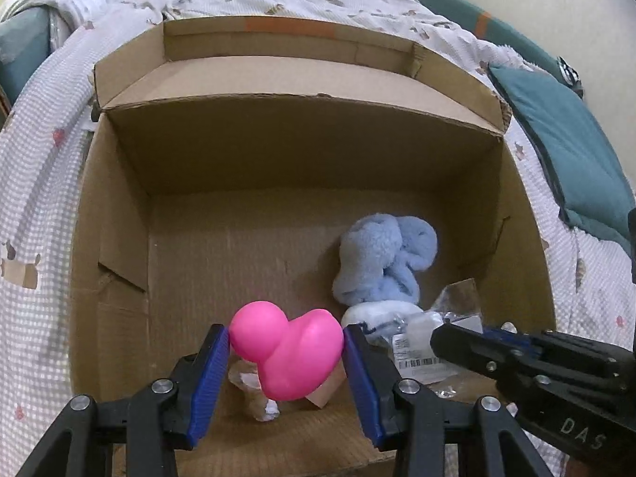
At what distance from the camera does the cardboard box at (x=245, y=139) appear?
Around 16.7 centimetres.

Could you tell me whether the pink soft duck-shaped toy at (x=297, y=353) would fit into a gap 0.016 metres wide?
no

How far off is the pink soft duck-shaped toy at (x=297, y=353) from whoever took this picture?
10.0 centimetres.

